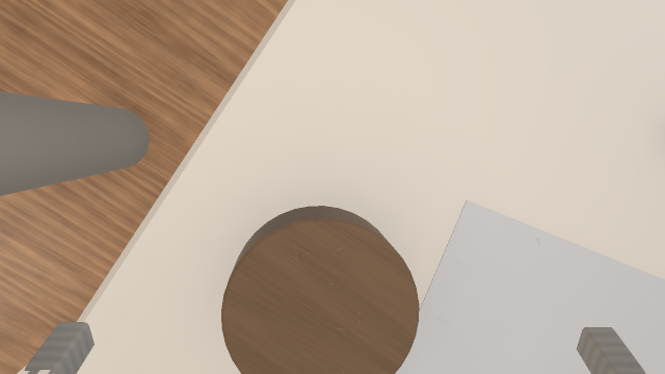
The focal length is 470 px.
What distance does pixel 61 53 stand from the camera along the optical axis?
68.2 centimetres

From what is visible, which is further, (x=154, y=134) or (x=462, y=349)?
(x=154, y=134)

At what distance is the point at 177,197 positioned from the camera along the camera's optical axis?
0.422ft

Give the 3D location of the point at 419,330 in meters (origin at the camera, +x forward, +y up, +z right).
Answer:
(0.139, -0.042, 0.025)

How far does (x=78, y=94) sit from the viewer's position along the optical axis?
69.0 centimetres

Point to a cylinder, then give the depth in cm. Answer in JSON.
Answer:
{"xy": [319, 298], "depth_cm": 11.4}

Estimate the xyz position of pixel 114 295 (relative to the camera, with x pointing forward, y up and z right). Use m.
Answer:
(0.130, -0.030, -0.060)

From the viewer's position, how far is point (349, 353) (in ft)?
0.383

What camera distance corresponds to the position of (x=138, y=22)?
68.6 centimetres

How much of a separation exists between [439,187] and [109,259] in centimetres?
70.2

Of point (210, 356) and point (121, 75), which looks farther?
point (121, 75)

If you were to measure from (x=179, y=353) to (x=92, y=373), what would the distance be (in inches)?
0.95

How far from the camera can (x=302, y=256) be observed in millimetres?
113

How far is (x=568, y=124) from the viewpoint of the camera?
13.6cm

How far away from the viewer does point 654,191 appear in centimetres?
14.0

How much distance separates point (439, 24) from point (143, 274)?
10.6cm
